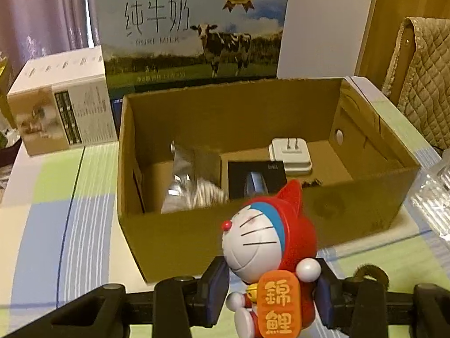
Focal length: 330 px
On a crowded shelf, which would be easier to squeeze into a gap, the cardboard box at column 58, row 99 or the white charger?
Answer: The white charger
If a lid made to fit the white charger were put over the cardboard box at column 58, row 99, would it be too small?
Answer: Yes
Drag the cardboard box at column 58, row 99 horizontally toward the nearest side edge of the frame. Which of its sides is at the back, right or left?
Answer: Right
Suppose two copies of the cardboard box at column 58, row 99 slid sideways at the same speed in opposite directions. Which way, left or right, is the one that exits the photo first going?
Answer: Left
